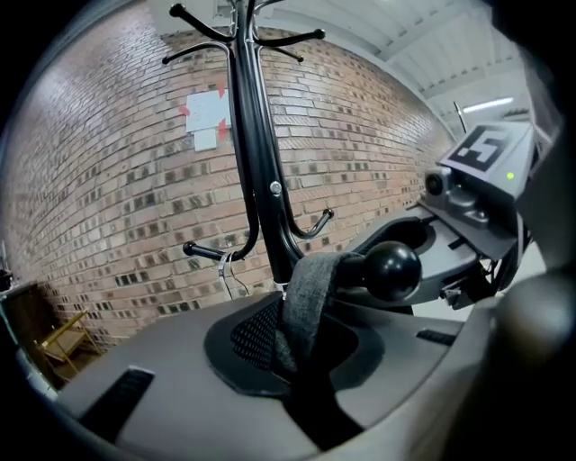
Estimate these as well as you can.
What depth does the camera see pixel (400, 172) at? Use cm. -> Roughly 82.6 centimeters.
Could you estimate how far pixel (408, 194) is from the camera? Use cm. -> Roughly 88.4 centimeters.
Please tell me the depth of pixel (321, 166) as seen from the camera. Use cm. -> Roughly 60.4 centimeters.
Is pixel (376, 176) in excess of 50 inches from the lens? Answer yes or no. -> No.
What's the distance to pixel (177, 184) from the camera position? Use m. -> Roughly 0.422 meters.
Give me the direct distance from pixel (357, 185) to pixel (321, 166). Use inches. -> Roughly 9.8 inches.
